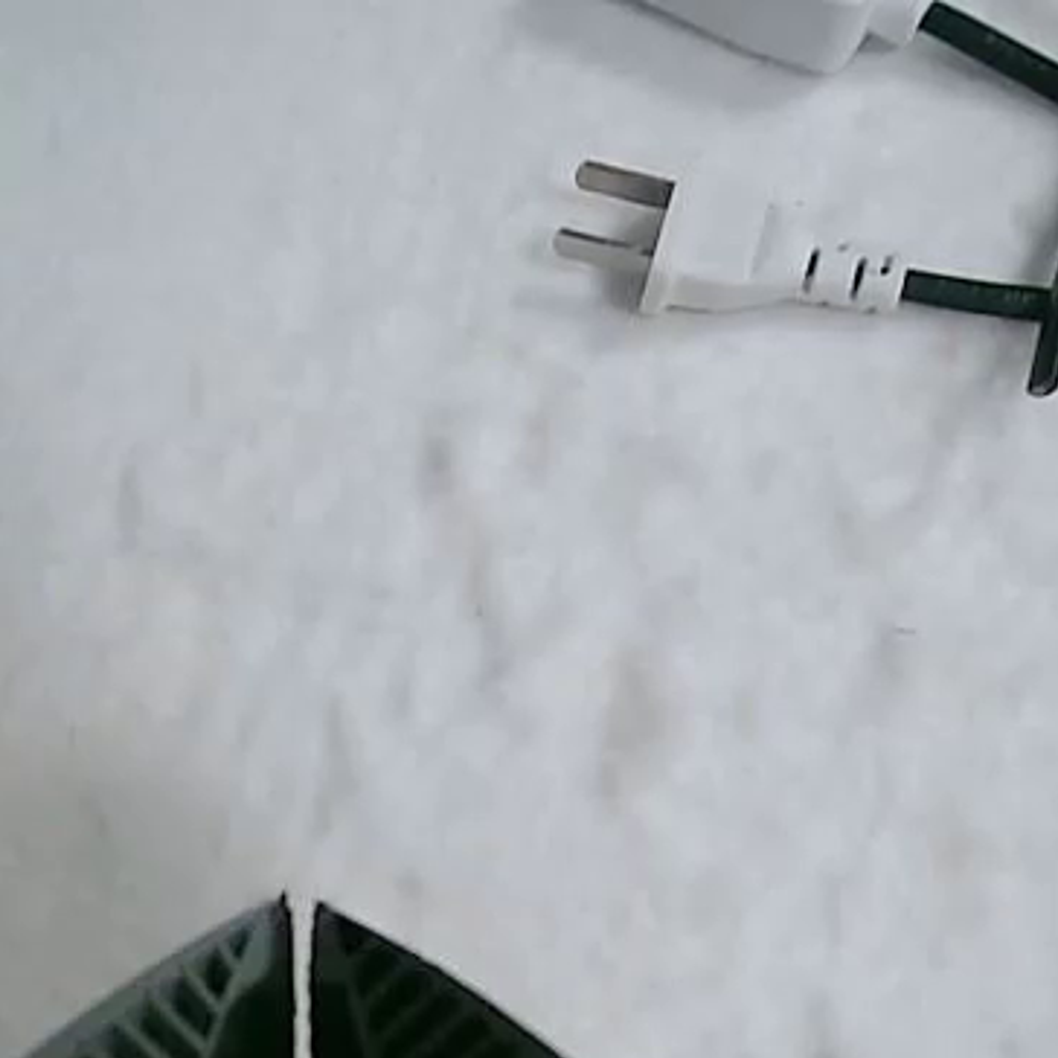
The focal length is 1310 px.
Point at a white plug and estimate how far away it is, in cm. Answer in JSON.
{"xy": [707, 248], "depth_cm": 19.6}
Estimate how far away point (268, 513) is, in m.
0.21
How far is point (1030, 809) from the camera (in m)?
0.18
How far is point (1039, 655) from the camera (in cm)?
18.2
